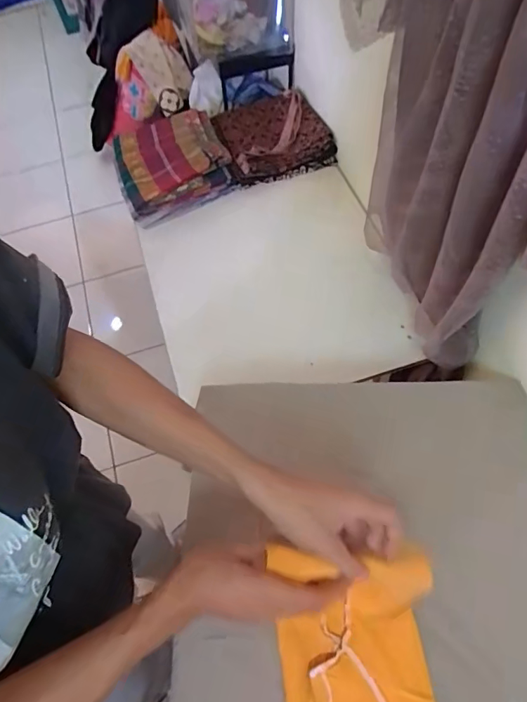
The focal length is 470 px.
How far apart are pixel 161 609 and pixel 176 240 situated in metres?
0.777

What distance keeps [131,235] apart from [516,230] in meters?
1.789

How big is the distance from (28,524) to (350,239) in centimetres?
80.0

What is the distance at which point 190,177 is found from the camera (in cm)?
103.7

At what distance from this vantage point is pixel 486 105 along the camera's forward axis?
0.496m

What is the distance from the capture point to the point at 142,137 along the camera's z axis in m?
1.127

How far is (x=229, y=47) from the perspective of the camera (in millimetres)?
1164

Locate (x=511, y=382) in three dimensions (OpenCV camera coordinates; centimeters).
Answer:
(35.5, 4.6, 66.4)

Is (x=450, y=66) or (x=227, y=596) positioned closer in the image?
(x=227, y=596)

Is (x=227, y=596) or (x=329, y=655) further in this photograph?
(x=329, y=655)

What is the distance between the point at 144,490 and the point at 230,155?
1040 millimetres

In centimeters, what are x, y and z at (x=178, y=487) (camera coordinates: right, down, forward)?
(-28.4, 45.4, 154.5)

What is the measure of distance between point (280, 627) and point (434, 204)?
0.600 m

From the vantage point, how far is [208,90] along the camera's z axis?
4.443ft

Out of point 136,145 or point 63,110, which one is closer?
point 136,145

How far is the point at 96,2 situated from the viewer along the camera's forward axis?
187.3 centimetres

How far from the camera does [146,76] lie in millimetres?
1812

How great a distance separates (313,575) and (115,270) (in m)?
1.768

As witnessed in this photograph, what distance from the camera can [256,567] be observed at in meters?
0.454

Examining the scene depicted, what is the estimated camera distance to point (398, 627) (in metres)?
0.538

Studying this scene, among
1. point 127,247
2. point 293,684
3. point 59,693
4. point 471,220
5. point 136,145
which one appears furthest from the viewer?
point 127,247

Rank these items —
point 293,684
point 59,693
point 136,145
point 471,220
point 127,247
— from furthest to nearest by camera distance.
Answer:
1. point 127,247
2. point 136,145
3. point 471,220
4. point 293,684
5. point 59,693

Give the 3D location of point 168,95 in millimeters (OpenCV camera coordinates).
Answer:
(-385, -1035, 1879)
